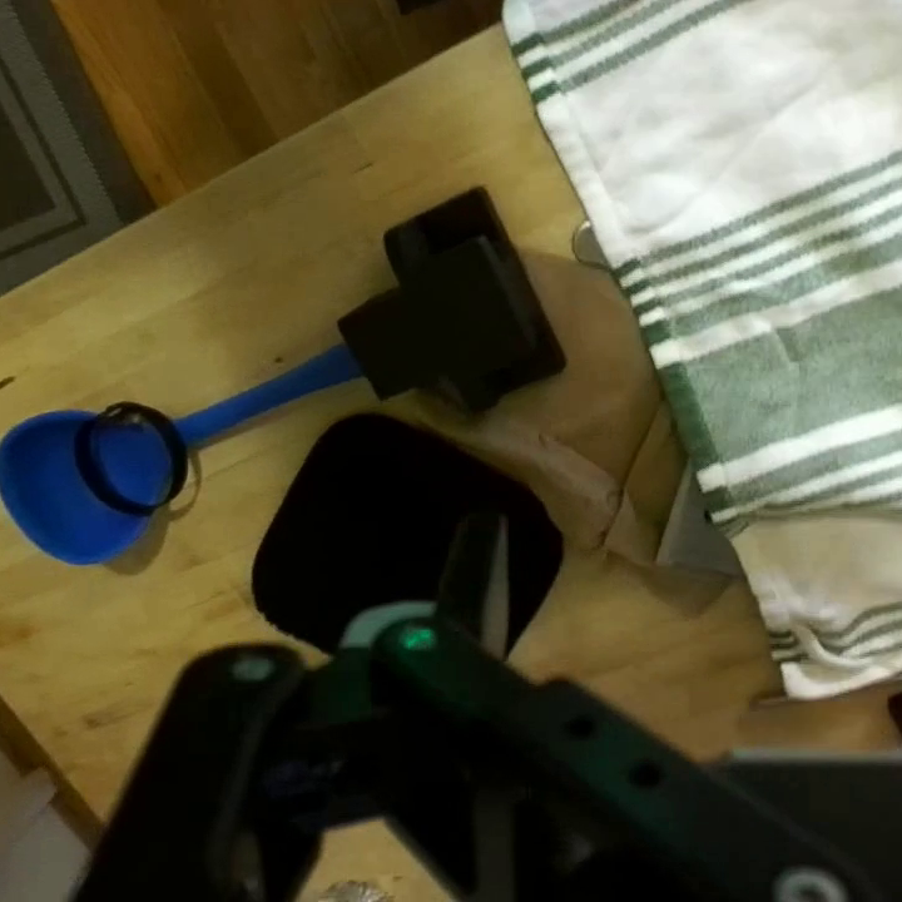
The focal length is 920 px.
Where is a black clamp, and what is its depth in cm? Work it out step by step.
Location: (449, 336)
Opposite edges: (394, 226), (487, 407)
Apparent size = √((487 - 394)² + (407 - 226)²) = 203 px
Real size ≈ 9.8 cm
Distance = focal length × real size / apparent size = 920 × 9.8 / 203 = 44.4 cm
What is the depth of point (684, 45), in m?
0.41
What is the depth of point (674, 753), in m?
0.09
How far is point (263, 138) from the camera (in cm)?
132.4
